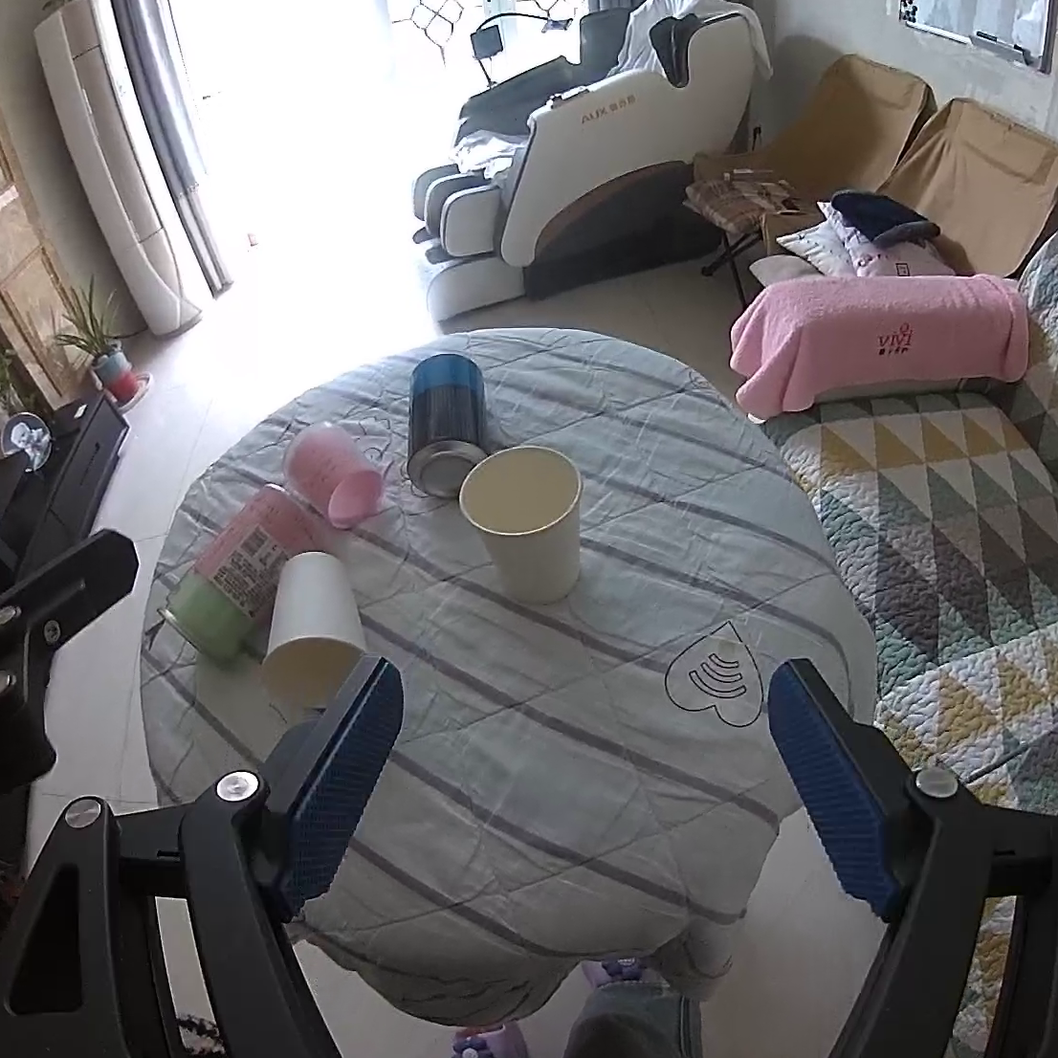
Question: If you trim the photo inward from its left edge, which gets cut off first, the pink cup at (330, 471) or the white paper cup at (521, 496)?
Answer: the pink cup

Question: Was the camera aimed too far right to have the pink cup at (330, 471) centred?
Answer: yes

